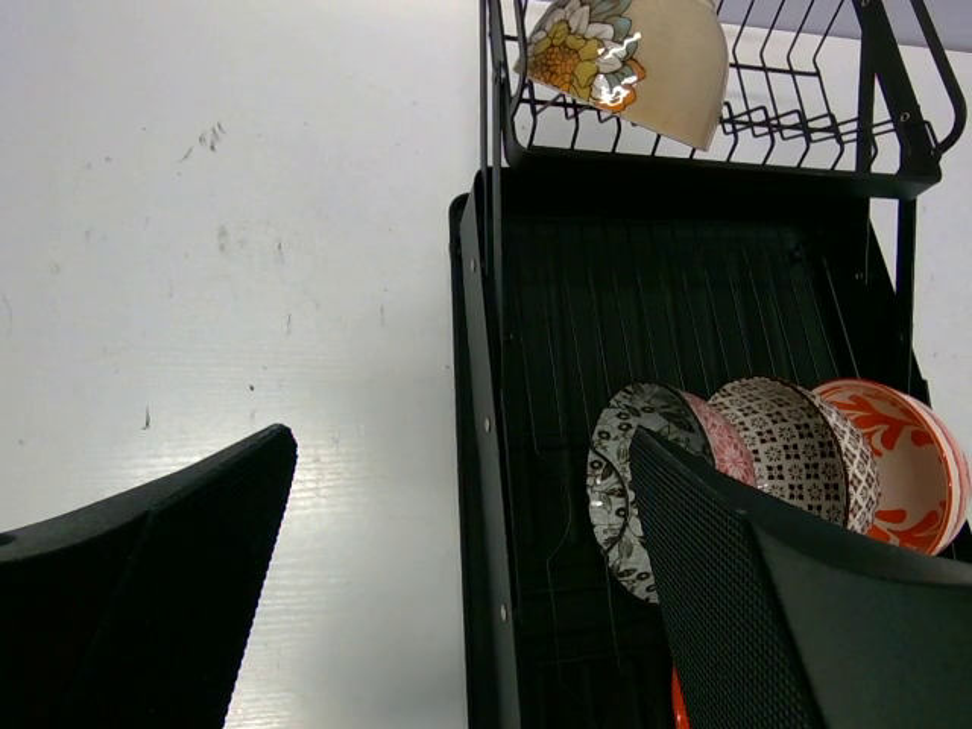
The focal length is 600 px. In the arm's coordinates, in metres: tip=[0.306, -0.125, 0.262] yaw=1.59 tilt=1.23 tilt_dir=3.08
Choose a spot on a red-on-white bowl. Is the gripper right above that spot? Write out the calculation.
Red-on-white bowl: at (922, 467)
Going straight down, the gripper lands at: (392, 523)
Error right in the picture: about 0.305 m
Error up in the picture: about 0.031 m
Picture right, in the arm's axes = (cos(yaw), sin(yaw)) = (cos(1.59), sin(1.59)) = (-0.019, 1.000)
Picture up, in the arm's axes = (-sin(yaw), cos(yaw)) = (-1.000, -0.019)
Move = error right * picture right + error up * picture up = 0.305 * (-0.019, 1.000) + 0.031 * (-1.000, -0.019) = (-0.037, 0.304) m
Goal = tip + move = (0.306, -0.125) + (-0.037, 0.304) = (0.269, 0.179) m
Length of the move = sqrt((-0.037)^2 + 0.304^2) = 0.306 m
Lined up (within 0.02 m)? 0.306 >= 0.02, so no
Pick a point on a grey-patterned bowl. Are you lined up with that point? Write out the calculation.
Grey-patterned bowl: at (656, 409)
Going straight down, the gripper lands at: (392, 523)
Error right in the picture: about 0.142 m
Error up in the picture: about 0.060 m
Picture right, in the arm's axes = (cos(yaw), sin(yaw)) = (cos(1.59), sin(1.59)) = (-0.019, 1.000)
Picture up, in the arm's axes = (-sin(yaw), cos(yaw)) = (-1.000, -0.019)
Move = error right * picture right + error up * picture up = 0.142 * (-0.019, 1.000) + 0.060 * (-1.000, -0.019) = (-0.063, 0.141) m
Goal = tip + move = (0.306, -0.125) + (-0.063, 0.141) = (0.243, 0.016) m
Length of the move = sqrt((-0.063)^2 + 0.141^2) = 0.154 m
Lined up (within 0.02 m)? 0.154 >= 0.02, so no
